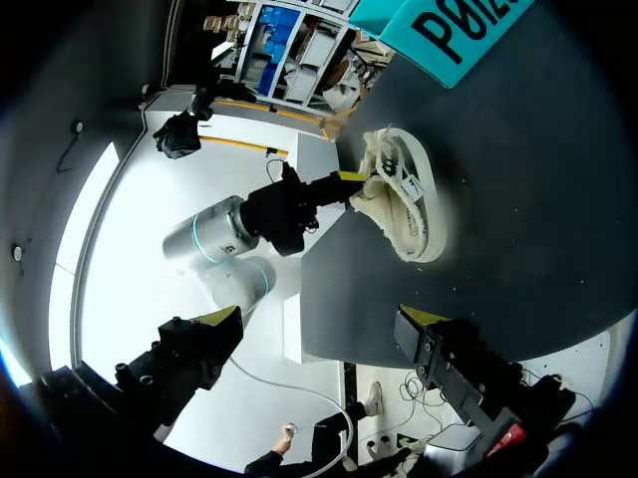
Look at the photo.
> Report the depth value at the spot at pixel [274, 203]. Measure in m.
approximately 0.29 metres
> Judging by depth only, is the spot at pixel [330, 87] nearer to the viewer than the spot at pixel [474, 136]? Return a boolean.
false
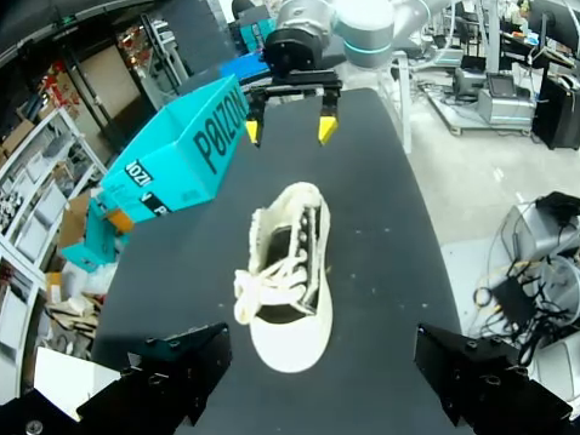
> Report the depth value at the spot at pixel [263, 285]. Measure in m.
approximately 0.25 metres
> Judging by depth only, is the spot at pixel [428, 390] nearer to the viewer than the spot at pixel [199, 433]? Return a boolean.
true
